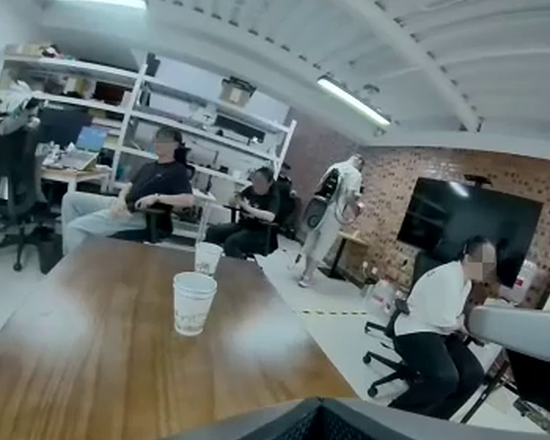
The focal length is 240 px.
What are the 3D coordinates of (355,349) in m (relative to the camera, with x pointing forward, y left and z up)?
(1.683, -0.655, -1.071)

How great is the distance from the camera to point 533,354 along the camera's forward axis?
76mm

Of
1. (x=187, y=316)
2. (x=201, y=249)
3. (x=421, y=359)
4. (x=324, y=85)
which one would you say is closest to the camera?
(x=187, y=316)

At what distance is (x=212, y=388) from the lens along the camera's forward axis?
28.9cm

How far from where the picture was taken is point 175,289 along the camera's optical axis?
15.50 inches

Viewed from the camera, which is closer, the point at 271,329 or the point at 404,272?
the point at 271,329

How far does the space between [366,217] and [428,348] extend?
311.9 cm

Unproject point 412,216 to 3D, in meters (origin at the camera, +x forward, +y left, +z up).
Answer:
(2.149, -1.366, 0.087)

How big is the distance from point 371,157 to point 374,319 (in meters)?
3.120

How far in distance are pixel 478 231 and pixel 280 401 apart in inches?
81.38

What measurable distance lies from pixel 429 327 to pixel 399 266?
6.233 feet

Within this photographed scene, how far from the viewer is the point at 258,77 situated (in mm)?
3417

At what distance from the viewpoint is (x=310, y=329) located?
6.151ft

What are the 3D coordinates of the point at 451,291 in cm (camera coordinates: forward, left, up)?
(106.3, -99.8, -37.2)

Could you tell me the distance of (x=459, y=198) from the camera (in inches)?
69.06

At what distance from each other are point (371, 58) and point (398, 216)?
85.80 inches

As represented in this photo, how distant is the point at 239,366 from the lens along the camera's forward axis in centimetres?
34.9

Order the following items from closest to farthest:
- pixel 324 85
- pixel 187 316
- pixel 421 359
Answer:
pixel 187 316 → pixel 421 359 → pixel 324 85

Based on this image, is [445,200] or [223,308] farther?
[445,200]

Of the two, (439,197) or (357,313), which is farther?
(357,313)

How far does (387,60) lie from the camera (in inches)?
97.17

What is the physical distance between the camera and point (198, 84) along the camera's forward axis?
201.63 inches

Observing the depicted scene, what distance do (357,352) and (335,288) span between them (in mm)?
1496
